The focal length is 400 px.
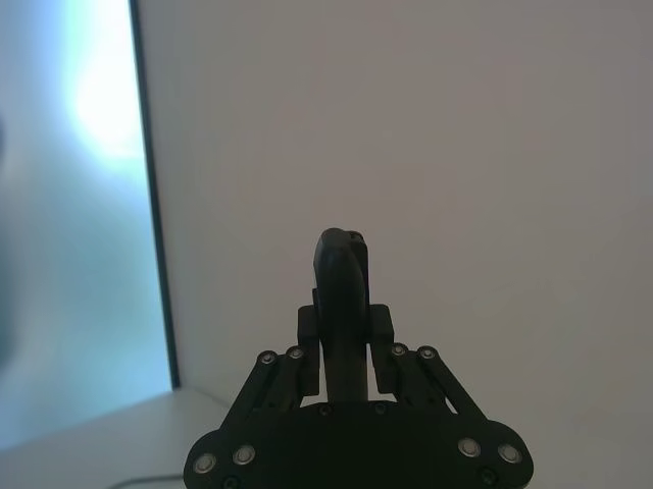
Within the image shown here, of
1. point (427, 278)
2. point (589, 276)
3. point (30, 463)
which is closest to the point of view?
point (589, 276)

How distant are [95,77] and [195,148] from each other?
12.93 inches

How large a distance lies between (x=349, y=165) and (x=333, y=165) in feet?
0.104

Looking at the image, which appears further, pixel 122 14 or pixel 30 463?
pixel 122 14

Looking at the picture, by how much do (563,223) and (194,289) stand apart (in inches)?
31.06

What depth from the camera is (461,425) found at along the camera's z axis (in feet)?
0.349

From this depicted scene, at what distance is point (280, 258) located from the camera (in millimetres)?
682

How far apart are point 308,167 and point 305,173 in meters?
0.012

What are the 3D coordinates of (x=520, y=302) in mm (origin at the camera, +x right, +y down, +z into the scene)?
(195, 59, 405)

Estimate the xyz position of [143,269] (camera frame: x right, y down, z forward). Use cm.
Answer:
(-47.1, 6.4, 101.5)

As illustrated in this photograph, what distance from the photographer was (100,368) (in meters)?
0.994

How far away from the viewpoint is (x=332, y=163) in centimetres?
56.9

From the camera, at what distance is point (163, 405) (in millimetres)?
872

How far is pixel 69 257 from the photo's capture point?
3.079ft

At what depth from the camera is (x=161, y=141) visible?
37.62 inches

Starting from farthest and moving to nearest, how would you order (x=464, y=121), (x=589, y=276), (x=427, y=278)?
(x=427, y=278) > (x=464, y=121) > (x=589, y=276)

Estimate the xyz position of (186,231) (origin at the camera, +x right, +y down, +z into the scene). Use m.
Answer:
(-0.330, -0.030, 0.928)

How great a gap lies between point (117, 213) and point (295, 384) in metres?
0.986

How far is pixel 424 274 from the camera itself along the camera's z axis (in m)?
0.482

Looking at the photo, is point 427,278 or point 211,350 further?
point 211,350

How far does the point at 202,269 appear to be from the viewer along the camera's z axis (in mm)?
894

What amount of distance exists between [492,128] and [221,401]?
0.807 meters

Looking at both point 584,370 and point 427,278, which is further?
point 427,278
